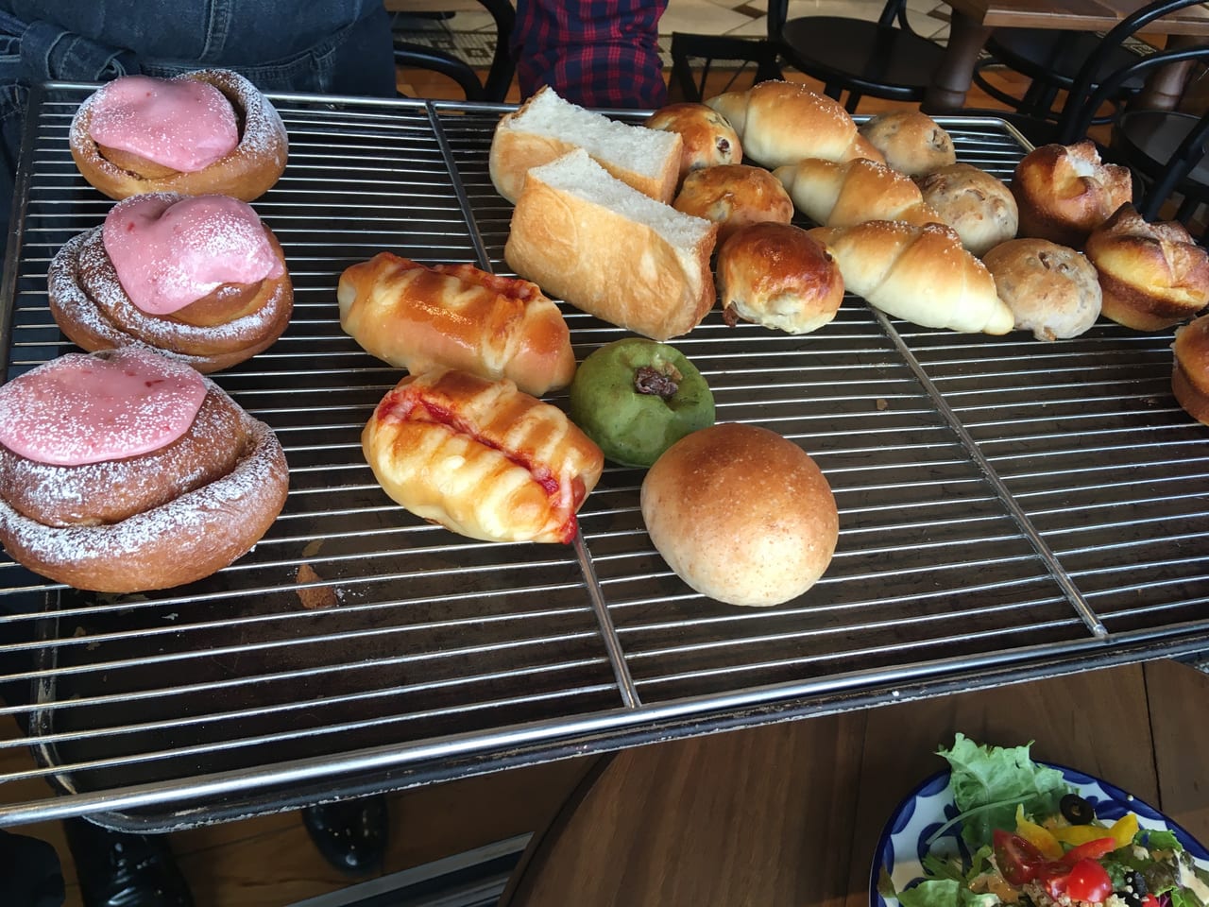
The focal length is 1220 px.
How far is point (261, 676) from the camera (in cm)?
37.3
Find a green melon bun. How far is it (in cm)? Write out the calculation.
Pixel: (638, 400)
Opposite edges: (570, 398), (712, 401)
Size in pixels = √((712 − 570)² + (401 − 398)²) = 142 px
Actual size ≈ 5.3 cm
Distance = focal length × actual size / size in pixels = 1220 × 5.3 / 142 = 45.5 cm
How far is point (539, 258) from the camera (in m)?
0.517
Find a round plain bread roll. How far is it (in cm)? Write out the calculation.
Pixel: (741, 514)
Opposite edges: (655, 466), (828, 562)
Size in pixels = √((828 − 655)² + (562 − 466)²) = 198 px
Actual size ≈ 6.8 cm
Distance = focal length × actual size / size in pixels = 1220 × 6.8 / 198 = 41.9 cm
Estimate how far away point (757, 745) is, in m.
0.493
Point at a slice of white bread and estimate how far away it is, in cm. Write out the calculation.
Pixel: (611, 248)
Opposite edges: (517, 199), (712, 303)
Size in pixels = √((712 − 517)² + (303 − 199)²) = 221 px
Actual size ≈ 9.2 cm
Distance = focal length × actual size / size in pixels = 1220 × 9.2 / 221 = 50.8 cm
